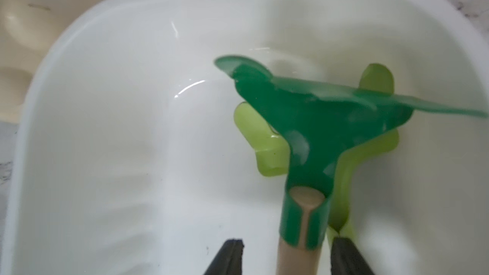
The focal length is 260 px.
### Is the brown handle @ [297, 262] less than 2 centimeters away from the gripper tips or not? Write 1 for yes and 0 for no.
1

